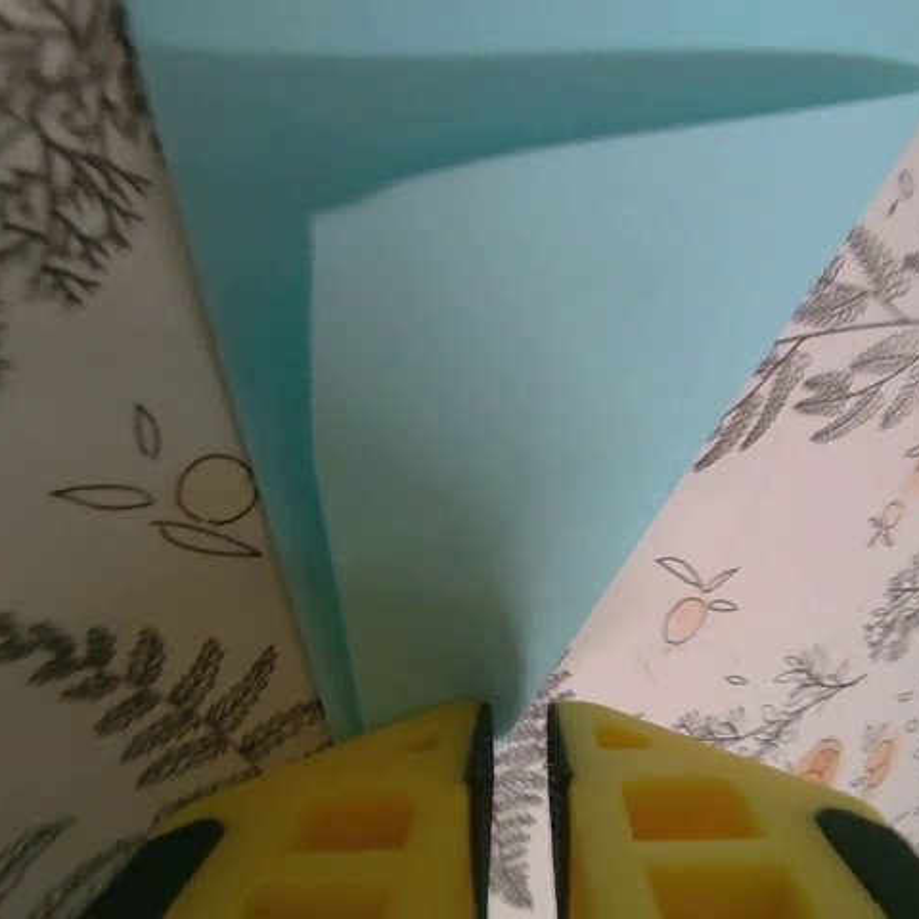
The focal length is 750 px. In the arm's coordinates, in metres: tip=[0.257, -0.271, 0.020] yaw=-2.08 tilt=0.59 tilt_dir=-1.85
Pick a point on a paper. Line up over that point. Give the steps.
Paper: at (538, 383)
Going straight down, the gripper lands at: (496, 710)
Gap right in the image: about 0.006 m
Gap up in the image: about 0.043 m
Image right, in the arm's axes = (cos(yaw), sin(yaw)) = (cos(-2.08), sin(-2.08)) = (-0.487, -0.873)
Image up, in the arm's axes = (-sin(yaw), cos(yaw)) = (0.873, -0.487)
Move = gap right * image right + gap up * image up = 0.006 * (-0.487, -0.873) + 0.043 * (0.873, -0.487) = (0.035, -0.026) m
New position = tip + move = (0.257, -0.271) + (0.035, -0.026) = (0.292, -0.297) m
Length of the move = sqrt(0.035^2 + (-0.026)^2) = 0.044 m
Lined up to begin with (within 0.02 m)? 0.044 >= 0.02, so no
